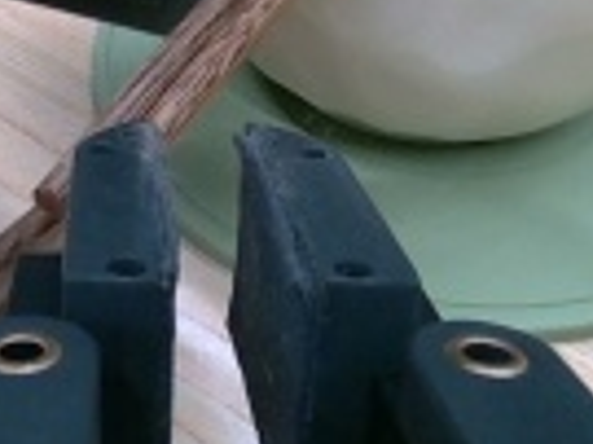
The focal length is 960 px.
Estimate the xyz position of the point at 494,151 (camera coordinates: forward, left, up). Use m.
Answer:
(0.218, -0.042, 0.016)

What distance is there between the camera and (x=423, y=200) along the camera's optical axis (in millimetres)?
207

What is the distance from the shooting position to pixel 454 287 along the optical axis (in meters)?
0.193

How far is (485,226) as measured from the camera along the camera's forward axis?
0.204m

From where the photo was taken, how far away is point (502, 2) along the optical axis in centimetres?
15.9

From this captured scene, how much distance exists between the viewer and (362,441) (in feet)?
0.251

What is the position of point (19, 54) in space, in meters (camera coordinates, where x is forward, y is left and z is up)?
(0.232, 0.070, 0.042)

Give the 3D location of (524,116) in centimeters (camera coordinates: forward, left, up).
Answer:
(19.3, -4.3, 2.1)

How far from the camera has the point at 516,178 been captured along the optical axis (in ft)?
0.702

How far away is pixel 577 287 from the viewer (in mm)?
197

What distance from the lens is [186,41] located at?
11.9cm

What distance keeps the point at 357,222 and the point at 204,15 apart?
0.059 meters

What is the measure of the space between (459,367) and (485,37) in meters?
0.108

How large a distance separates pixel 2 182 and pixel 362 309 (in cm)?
14.9

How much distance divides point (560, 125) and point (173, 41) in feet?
0.420

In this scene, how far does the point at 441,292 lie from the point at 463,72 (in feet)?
0.141

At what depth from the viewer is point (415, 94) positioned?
18.4 centimetres
